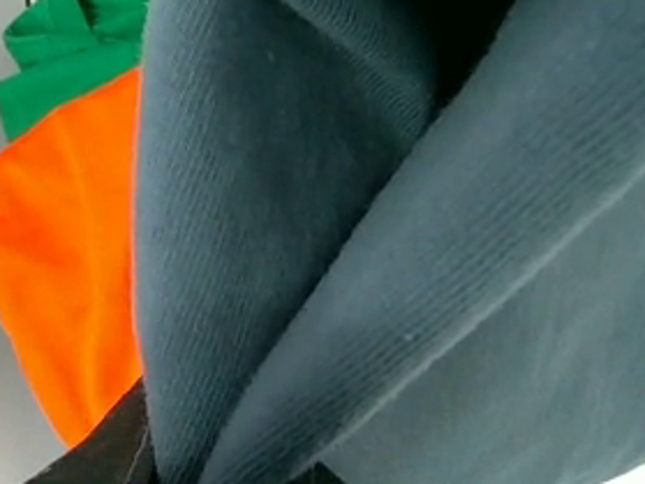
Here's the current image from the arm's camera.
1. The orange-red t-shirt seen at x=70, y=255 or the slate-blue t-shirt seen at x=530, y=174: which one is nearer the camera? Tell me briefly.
Going with the slate-blue t-shirt.
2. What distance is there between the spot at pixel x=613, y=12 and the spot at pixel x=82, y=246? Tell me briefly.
My estimate is 332 millimetres.
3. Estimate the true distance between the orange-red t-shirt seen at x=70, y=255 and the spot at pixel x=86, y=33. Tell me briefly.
approx 124 millimetres
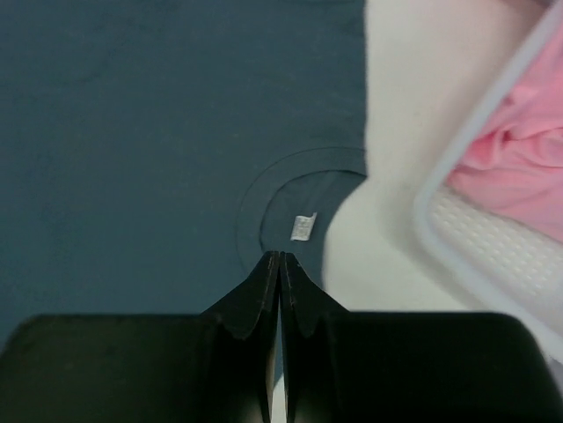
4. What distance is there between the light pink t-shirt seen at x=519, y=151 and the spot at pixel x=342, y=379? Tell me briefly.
My estimate is 365 millimetres.
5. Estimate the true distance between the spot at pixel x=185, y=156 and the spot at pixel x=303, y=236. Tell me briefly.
approx 144 millimetres
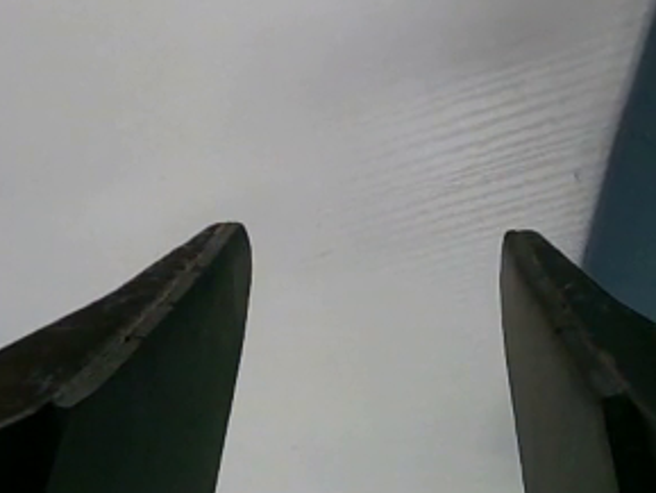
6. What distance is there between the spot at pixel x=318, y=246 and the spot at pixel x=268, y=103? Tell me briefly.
My estimate is 50 millimetres.
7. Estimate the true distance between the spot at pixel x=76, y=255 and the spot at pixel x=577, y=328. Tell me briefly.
approx 251 millimetres
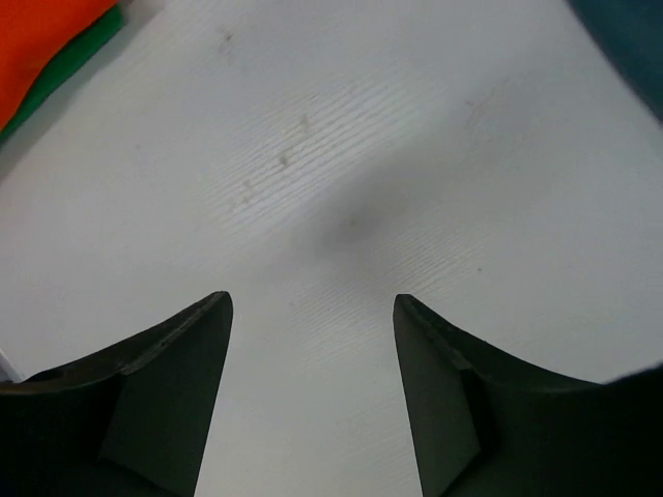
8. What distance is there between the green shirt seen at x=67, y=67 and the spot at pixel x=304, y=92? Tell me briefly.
My estimate is 152 millimetres.
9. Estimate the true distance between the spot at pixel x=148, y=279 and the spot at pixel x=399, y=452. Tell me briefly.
approx 235 millimetres
